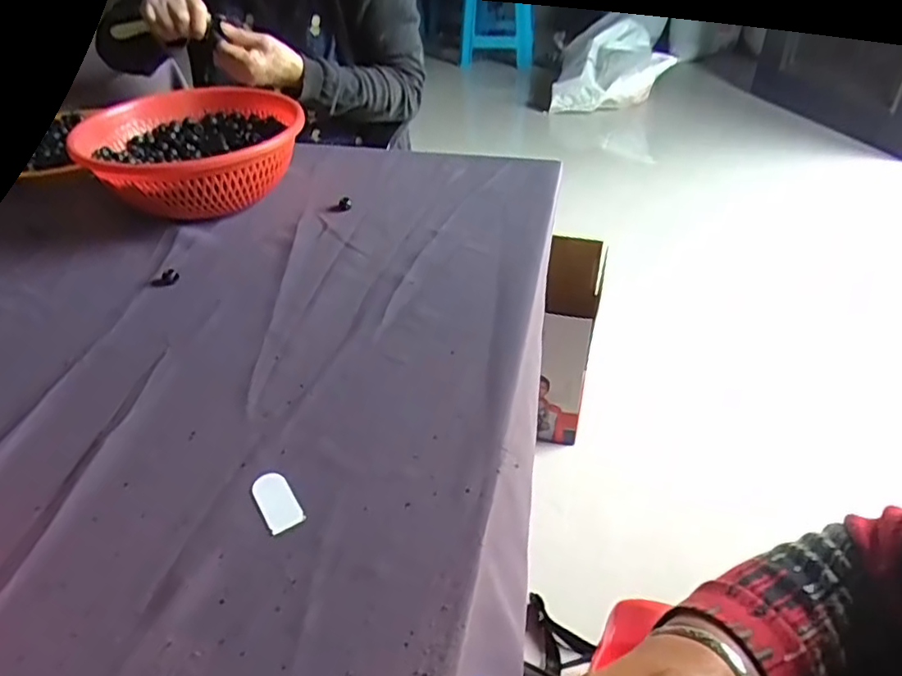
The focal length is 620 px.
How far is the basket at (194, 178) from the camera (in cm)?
71.0
